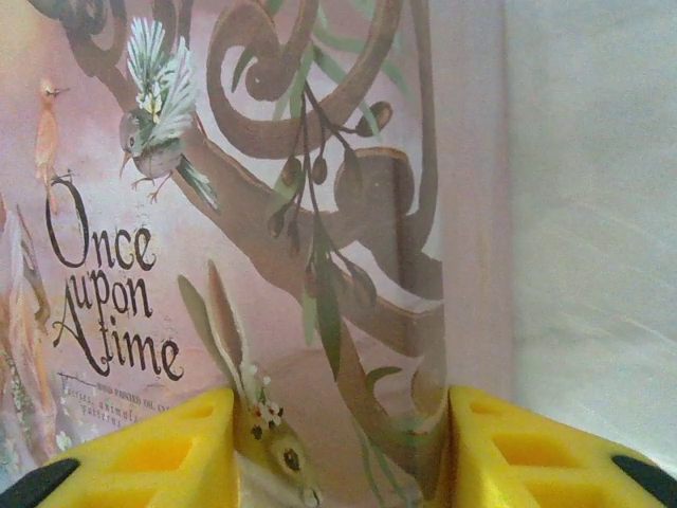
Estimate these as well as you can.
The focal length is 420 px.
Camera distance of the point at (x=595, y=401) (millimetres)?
Its depth is about 137 millimetres.
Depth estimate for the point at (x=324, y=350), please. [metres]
It's about 0.077 metres away.
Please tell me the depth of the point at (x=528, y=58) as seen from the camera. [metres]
Around 0.124 metres.
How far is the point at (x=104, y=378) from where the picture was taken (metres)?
Roughly 0.113 metres from the viewpoint.
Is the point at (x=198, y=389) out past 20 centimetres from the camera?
No.
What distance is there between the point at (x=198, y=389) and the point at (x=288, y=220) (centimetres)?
Somewhere around 4.8 centimetres.
